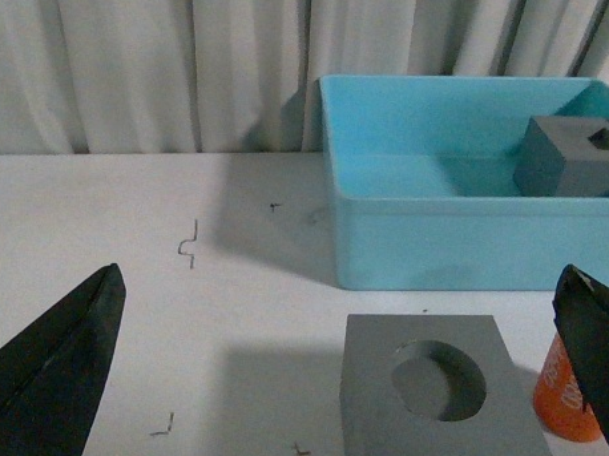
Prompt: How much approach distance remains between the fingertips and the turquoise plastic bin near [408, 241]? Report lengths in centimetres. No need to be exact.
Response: approximately 25 cm

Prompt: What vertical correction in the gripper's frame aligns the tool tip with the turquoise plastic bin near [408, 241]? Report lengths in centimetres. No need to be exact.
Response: down: 19 cm

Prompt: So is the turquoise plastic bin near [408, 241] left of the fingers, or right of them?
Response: right

